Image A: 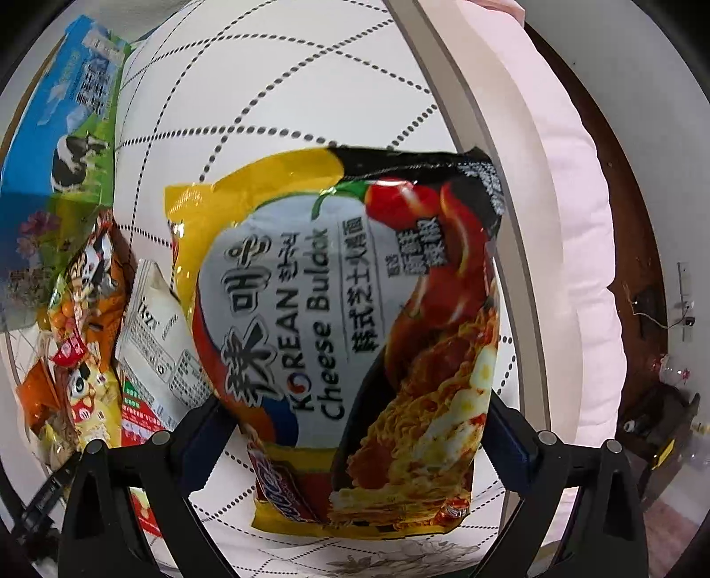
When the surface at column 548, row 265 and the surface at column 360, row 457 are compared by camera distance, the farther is the surface at column 548, row 265.
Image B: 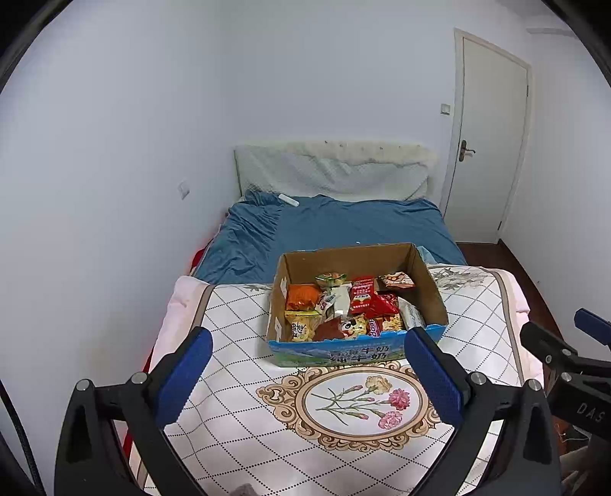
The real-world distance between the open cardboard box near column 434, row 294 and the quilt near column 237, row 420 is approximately 451 millimeters.
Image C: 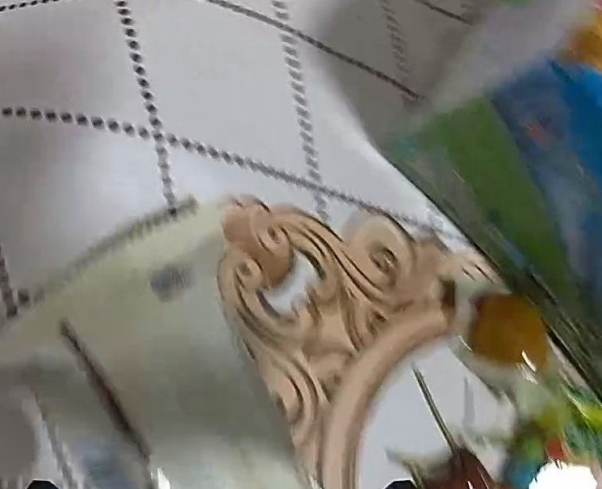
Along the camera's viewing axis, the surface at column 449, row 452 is 191 millimeters out.
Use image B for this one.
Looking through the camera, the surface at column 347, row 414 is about 358 millimeters away.
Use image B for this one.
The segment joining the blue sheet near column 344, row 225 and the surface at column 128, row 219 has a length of 1154 millimeters.
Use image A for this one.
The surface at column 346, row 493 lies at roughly 85 millimeters from the camera.
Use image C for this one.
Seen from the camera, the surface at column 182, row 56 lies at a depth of 153 millimeters.
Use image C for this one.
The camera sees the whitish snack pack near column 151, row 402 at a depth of 129 millimeters.
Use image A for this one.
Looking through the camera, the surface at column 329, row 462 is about 81 millimeters away.
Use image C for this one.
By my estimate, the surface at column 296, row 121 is 175 millimeters from the camera.
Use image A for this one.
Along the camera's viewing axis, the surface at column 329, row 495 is 86 millimeters out.
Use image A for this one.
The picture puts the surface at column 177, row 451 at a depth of 62 millimeters.
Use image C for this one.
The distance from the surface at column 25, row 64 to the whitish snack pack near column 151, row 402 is 109 millimeters.
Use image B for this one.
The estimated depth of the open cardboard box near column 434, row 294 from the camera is 433 millimeters.
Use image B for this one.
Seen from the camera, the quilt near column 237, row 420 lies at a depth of 334 millimeters.
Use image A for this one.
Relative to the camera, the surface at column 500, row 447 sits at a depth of 77 millimeters.
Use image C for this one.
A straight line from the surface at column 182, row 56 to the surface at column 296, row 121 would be 46 millimeters long.
